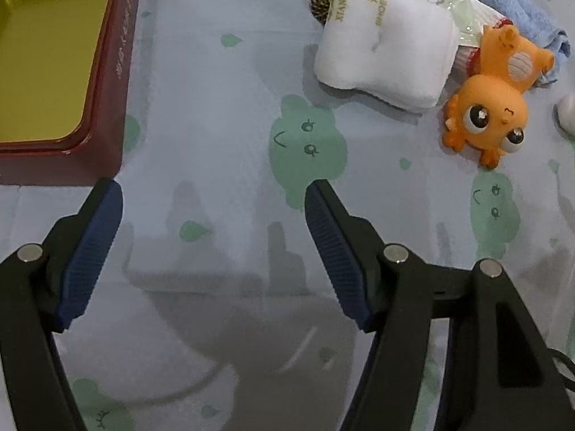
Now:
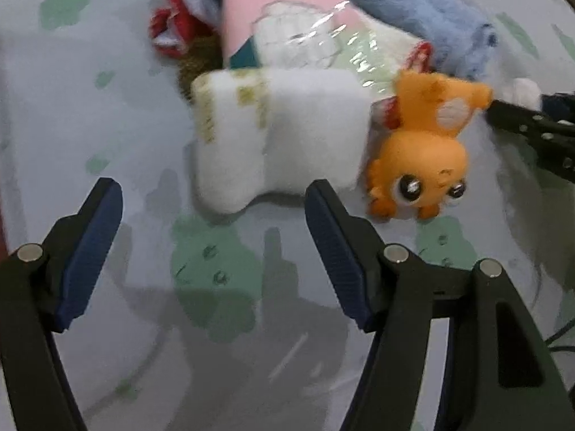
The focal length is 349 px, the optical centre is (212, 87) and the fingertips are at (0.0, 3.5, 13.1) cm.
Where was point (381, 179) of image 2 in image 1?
[456, 111]
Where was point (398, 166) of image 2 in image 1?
[472, 97]
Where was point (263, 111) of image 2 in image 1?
[381, 11]
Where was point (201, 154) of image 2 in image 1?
[327, 30]
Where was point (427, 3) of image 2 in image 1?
[517, 3]
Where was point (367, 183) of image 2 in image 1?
[444, 115]
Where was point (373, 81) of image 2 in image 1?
[464, 32]
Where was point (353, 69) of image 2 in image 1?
[450, 12]
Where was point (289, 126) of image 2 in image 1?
[397, 31]
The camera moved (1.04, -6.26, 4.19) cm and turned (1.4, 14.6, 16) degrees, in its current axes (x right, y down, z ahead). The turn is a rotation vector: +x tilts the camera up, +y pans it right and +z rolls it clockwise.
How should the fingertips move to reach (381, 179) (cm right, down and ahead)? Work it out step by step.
Same point in image 1: (456, 111)
Lens distortion: too large to triangulate
Depth ≈ 15.9 cm
Right of the camera ≈ 8.6 cm
Down from the camera ≈ 4.7 cm
Offset = (right, down, depth) - fingertips = (8.6, 4.7, 15.9) - (0.0, 3.5, 13.1) = (8.6, 1.2, 2.8) cm
Between the fingers? no
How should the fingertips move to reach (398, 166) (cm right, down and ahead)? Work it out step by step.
Same point in image 1: (472, 97)
Lens distortion: too large to triangulate
Depth ≈ 14.7 cm
Right of the camera ≈ 8.9 cm
Down from the camera ≈ 3.8 cm
Offset = (right, down, depth) - fingertips = (8.9, 3.8, 14.7) - (0.0, 3.5, 13.1) = (8.9, 0.3, 1.6) cm
Between the fingers? no
